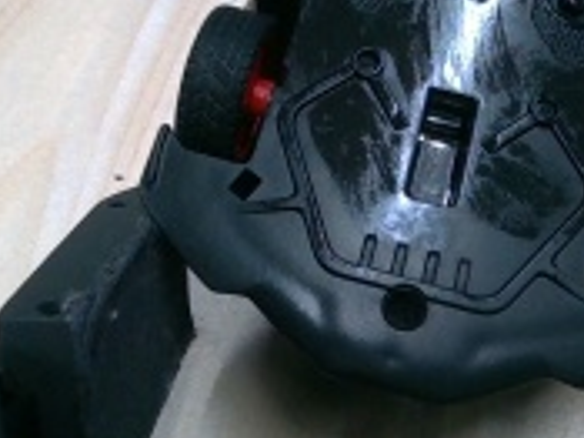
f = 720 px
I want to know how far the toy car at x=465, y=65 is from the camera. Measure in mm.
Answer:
~77 mm.
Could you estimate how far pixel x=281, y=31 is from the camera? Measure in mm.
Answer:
~86 mm.
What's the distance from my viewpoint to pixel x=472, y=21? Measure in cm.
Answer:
~7.7 cm.
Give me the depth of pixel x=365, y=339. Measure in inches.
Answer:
~2.9 in.
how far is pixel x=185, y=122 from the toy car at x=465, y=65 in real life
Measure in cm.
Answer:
~3.2 cm.
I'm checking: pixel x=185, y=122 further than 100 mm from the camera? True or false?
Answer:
False.
